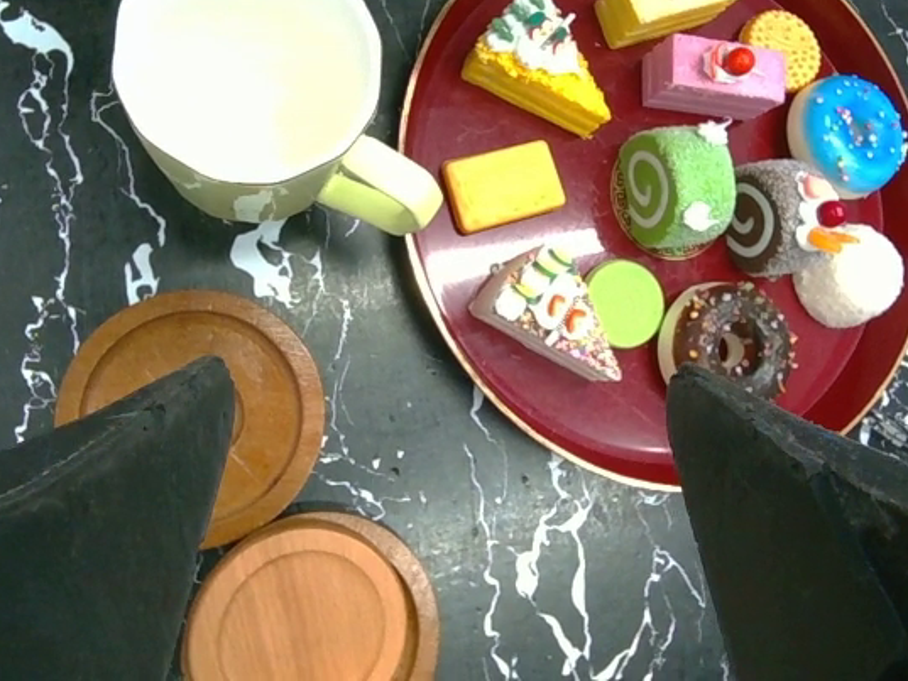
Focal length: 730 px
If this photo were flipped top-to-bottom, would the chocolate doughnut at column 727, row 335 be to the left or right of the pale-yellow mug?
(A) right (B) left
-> A
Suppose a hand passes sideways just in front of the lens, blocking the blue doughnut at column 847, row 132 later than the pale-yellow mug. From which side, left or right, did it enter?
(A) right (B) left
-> B
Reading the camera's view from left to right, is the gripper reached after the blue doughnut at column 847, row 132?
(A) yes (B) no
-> B
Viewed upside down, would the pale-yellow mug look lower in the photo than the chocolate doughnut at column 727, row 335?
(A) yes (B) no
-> A
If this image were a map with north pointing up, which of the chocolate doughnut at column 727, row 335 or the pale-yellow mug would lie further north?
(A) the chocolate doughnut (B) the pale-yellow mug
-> B
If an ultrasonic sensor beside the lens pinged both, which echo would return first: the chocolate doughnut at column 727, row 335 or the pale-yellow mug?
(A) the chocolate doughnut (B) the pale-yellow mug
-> B
